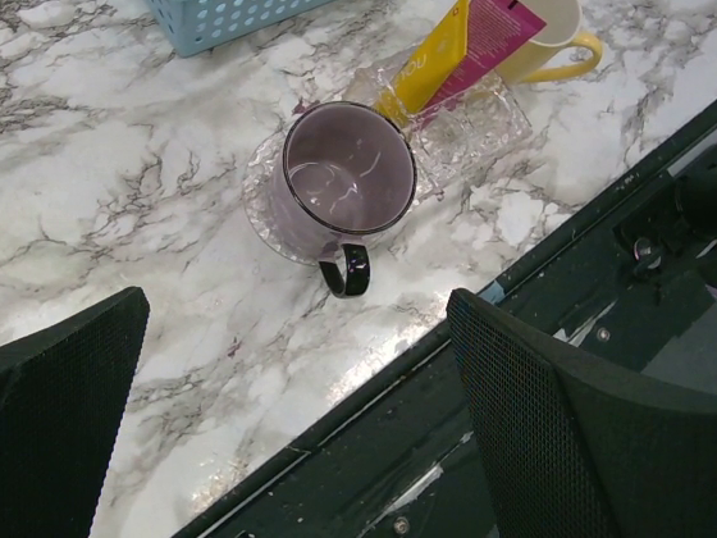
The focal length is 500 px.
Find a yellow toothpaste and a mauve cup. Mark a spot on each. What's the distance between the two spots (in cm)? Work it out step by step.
Yellow toothpaste: at (441, 51), depth ≈ 30.1 cm
Mauve cup: at (345, 179), depth ≈ 39.2 cm
Difference across the image ≈ 8.6 cm
Depth difference = 39.2 − 30.1 = 9.1 cm
Distance = √(difference across the image² + depth difference²) = √(8.6² + 9.1²) = 12.5 cm
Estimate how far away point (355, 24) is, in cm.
45.5
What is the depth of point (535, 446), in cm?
9.0
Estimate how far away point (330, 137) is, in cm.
35.2
